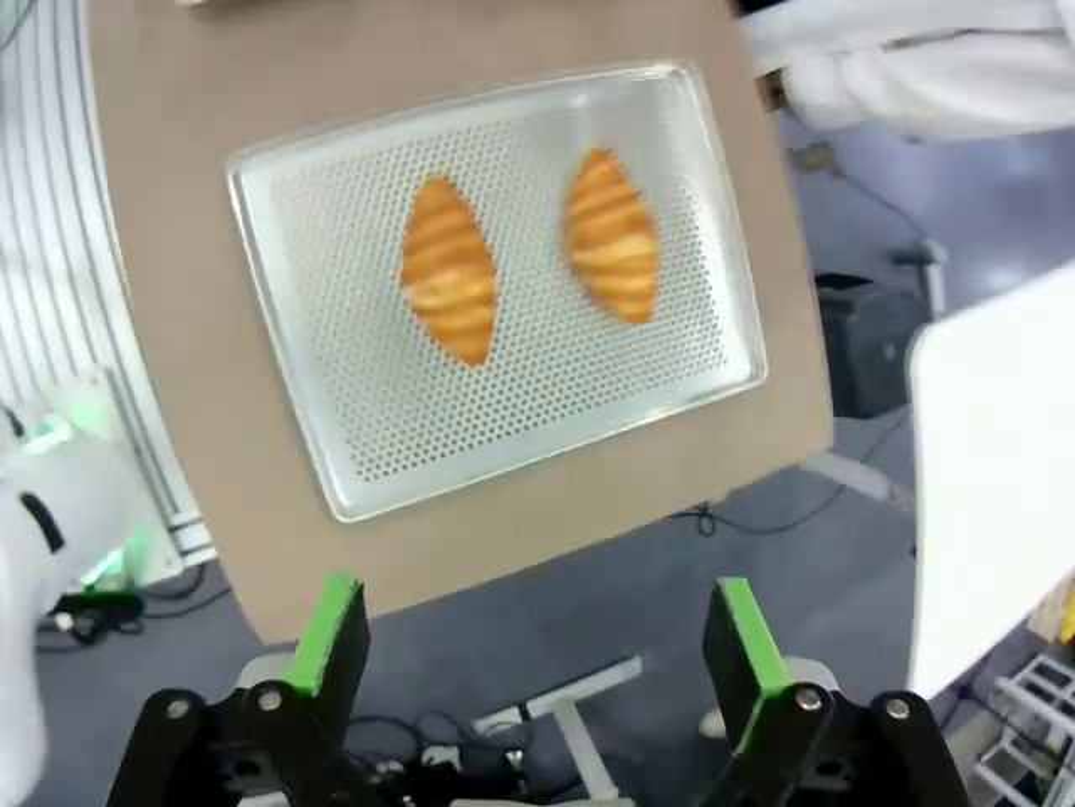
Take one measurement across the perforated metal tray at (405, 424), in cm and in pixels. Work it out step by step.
True size ≈ 30.4 cm
Edge pixels: (457, 101), (552, 454)
Size in pixels = √((552 − 457)² + (454 − 101)²) = 366 px
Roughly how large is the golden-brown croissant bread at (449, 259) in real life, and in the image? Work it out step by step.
True size ≈ 12.1 cm
Edge pixels: (444, 348), (454, 189)
Size in pixels = √((454 − 444)² + (348 − 189)²) = 159 px
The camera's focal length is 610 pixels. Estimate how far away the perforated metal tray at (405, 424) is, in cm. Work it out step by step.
Distance = focal length × true size ÷ size in pixels = 610 × 30.4 ÷ 366 = 50.7 cm
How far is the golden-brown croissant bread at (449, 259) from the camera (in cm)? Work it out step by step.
Distance = focal length × true size ÷ size in pixels = 610 × 12.1 ÷ 159 = 46.4 cm
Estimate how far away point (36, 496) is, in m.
0.378
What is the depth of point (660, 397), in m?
0.533
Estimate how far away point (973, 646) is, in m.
0.775
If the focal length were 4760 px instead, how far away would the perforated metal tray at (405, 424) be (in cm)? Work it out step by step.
Distance = focal length × true size ÷ size in pixels = 4760 × 30.4 ÷ 366 = 395.4 cm
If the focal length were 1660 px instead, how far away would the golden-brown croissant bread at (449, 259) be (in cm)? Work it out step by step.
Distance = focal length × true size ÷ size in pixels = 1660 × 12.1 ÷ 159 = 126.3 cm
